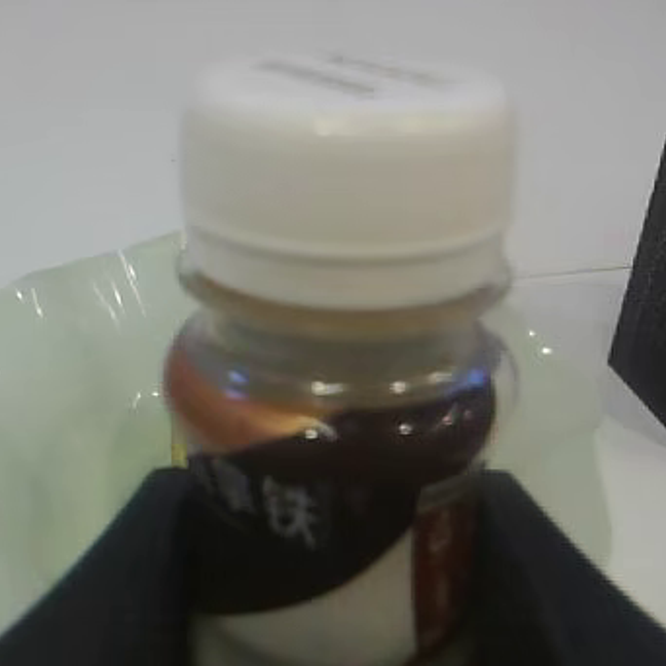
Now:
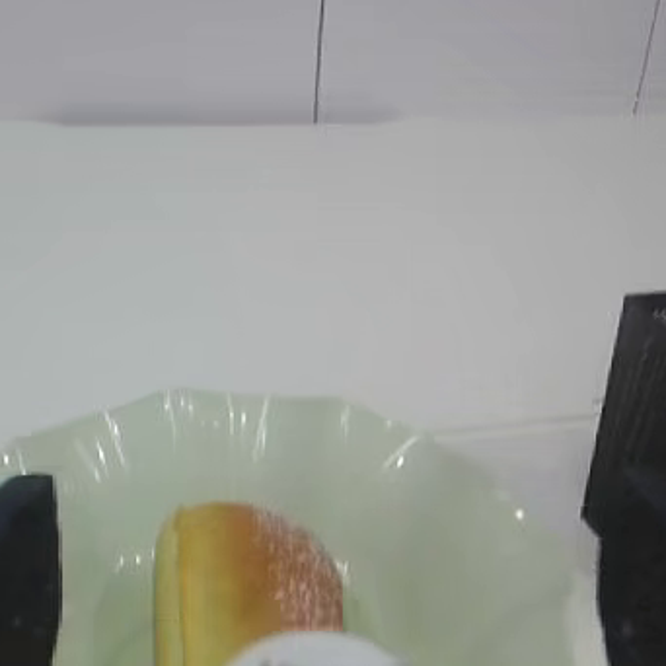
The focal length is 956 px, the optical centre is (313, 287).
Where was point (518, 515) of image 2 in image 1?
[546, 351]
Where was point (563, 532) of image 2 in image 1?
[590, 374]
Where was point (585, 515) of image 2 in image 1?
[611, 361]
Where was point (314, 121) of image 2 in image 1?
out of view
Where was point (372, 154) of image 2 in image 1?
[393, 14]
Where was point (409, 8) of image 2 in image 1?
out of view
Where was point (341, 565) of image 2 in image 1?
hidden
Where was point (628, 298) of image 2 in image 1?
out of view
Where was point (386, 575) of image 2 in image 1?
hidden
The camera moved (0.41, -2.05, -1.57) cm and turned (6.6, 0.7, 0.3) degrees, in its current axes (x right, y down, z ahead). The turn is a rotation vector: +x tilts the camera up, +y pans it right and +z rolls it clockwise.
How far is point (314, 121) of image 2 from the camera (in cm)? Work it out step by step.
Same point in image 1: out of view, so can't triangulate
Depth by eye ≈ 105.8 cm
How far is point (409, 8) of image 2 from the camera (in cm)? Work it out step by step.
Same point in image 1: out of view, so can't triangulate
Depth by eye ≈ 102.9 cm
